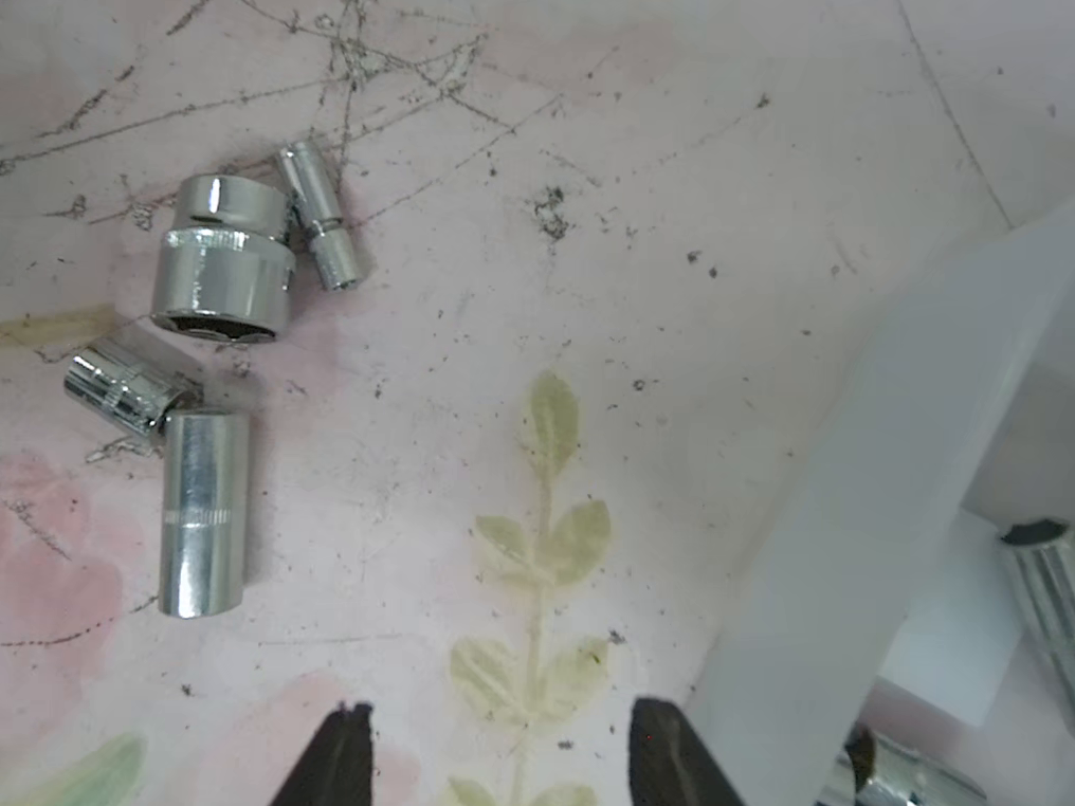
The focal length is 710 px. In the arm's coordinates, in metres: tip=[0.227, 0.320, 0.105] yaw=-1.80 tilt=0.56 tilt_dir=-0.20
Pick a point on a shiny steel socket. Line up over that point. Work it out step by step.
Shiny steel socket: pixel (1057, 593)
Going straight down, the gripper lands at: (504, 581)
Gap right in the picture ≈ 0.131 m
Gap up in the picture ≈ 0.002 m
Picture right, in the arm's axes = (cos(yaw), sin(yaw)) = (cos(-1.80), sin(-1.80)) = (-0.227, -0.974)
Picture up, in the arm's axes = (-sin(yaw), cos(yaw)) = (0.974, -0.227)
Move = gap right · picture right + gap up · picture up = 0.131 · (-0.227, -0.974) + 0.002 · (0.974, -0.227) = (-0.028, -0.128) m
Target = tip + move = (0.227, 0.320) + (-0.028, -0.128) = (0.199, 0.192) m
Length of the move = √((-0.028)² + (-0.128)²) = 0.131 m
Lined up before the move (within 0.02 m)? 0.131 ≥ 0.02, so no
